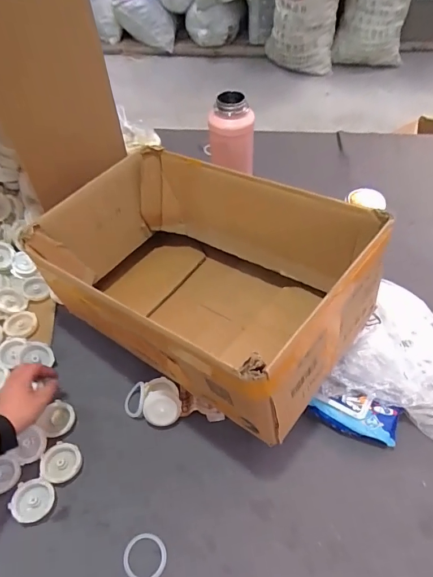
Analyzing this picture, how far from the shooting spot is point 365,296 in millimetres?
571

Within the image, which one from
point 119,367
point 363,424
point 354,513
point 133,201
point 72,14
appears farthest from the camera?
point 72,14

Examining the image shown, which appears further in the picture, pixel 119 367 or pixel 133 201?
pixel 133 201

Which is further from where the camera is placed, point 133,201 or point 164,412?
point 133,201

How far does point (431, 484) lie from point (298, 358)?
0.320 metres

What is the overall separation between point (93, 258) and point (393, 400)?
23.50 inches

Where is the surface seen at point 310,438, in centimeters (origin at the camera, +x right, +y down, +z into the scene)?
(14.9, 24.0, 58.4)

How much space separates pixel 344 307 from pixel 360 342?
5.74 inches

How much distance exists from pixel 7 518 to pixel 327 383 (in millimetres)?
517

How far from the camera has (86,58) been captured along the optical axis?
1.056m

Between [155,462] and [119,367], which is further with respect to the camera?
[119,367]

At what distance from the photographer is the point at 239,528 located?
505 mm

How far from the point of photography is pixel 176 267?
832 millimetres

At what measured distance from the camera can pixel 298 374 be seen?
46.4 cm

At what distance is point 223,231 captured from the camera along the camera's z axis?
767 mm

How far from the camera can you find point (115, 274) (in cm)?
83.8

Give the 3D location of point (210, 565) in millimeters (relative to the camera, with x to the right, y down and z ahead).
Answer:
(-7, 375, 476)

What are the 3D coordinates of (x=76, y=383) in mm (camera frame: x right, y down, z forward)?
(-244, 172, 675)

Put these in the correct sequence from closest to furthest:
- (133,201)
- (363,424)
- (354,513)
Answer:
(354,513), (363,424), (133,201)

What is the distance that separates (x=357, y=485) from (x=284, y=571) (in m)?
0.162

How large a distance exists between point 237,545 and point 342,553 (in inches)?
5.61

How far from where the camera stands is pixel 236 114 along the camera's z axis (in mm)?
877

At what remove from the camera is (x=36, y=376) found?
0.600 m
